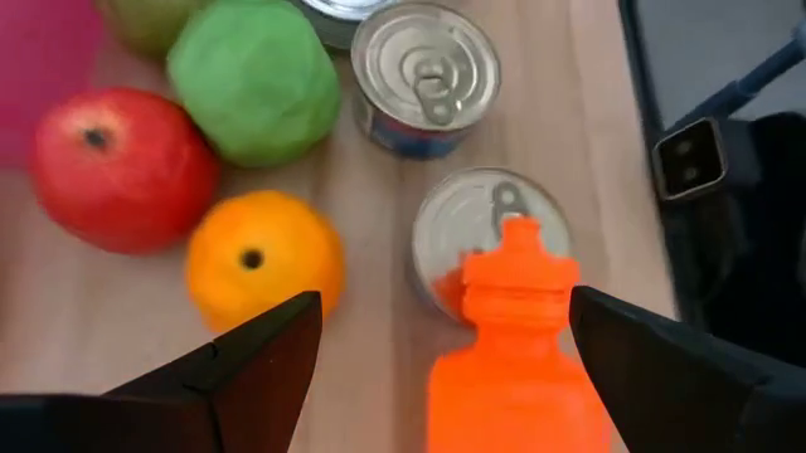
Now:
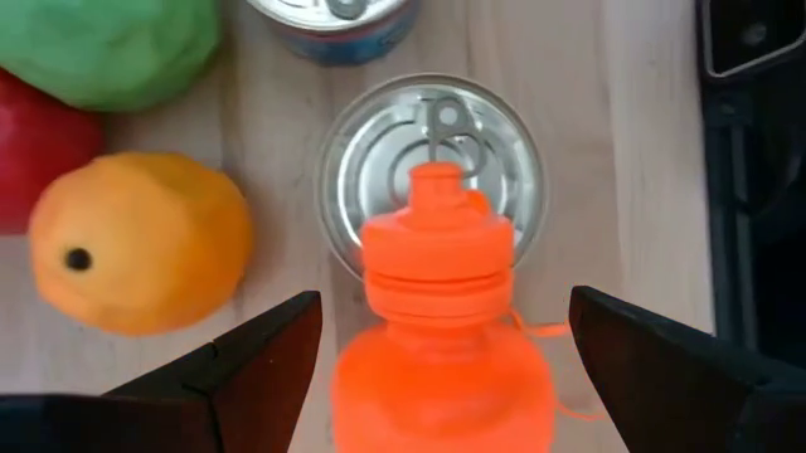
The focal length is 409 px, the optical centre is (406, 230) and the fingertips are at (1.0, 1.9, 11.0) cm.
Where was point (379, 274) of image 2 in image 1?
[482, 286]
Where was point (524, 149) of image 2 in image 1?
[561, 226]
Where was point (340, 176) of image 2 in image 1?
[429, 230]
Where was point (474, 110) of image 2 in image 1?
[526, 195]
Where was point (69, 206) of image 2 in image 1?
[247, 219]
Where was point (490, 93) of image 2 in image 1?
[537, 185]
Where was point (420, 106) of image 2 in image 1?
[487, 188]
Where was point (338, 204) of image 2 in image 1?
[426, 249]
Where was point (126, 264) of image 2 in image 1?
[288, 269]
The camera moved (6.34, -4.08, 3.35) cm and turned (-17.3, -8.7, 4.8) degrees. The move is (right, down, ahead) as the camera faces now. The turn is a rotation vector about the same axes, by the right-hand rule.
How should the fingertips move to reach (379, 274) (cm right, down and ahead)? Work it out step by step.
In image 1: (482, 286)
Lens distortion: small
Without the rotation = (482, 286) rotated by (17.3, 8.7, -4.8) degrees = (549, 151)
Shift in x = 549 − 379 = 170 px
Pixels from centre = 549 − 406 = 143 px
Depth = (focal length × move right − pixels from centre × move ahead) ÷ shift = (409 × 6.34 − 143 × 3.35) ÷ 170 = (2593.06 − 479.05) ÷ 170 = 2114.01 ÷ 170 = 12.4 cm
Right of the camera = (x − centre x) × depth ÷ focal length = (379 − 406) × 12.4 ÷ 409 = -0.8 cm
Down from the camera = (y − centre y) × depth ÷ focal length = (274 − 230) × 12.4 ÷ 409 = 1.3 cm
Offset = (right, down, depth) − fingertips = (-0.8, 1.3, 12.4) − (1.0, 1.9, 11.0) = (-1.8, -0.6, 1.4) cm
Between the fingers? no
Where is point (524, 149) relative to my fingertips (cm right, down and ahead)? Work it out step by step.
In image 1: (561, 226)
Lens distortion: small
Without the rotation = (561, 226) rotated by (17.3, 8.7, -4.8) degrees = (643, 75)
Shift in x = 643 − 524 = 119 px
Pixels from centre = 643 − 406 = 237 px
Depth = (focal length × move right − pixels from centre × move ahead) ÷ shift = (409 × 6.34 − 237 × 3.35) ÷ 119 = (2593.06 − 793.95) ÷ 119 = 1799.11 ÷ 119 = 15.1 cm
Right of the camera = (x − centre x) × depth ÷ focal length = (524 − 406) × 15.1 ÷ 409 = 4.4 cm
Down from the camera = (y − centre y) × depth ÷ focal length = (149 − 230) × 15.1 ÷ 409 = -3.0 cm
Offset = (right, down, depth) − fingertips = (4.4, -3.0, 15.1) − (1.0, 1.9, 11.0) = (3.4, -4.9, 4.1) cm
Between the fingers? no
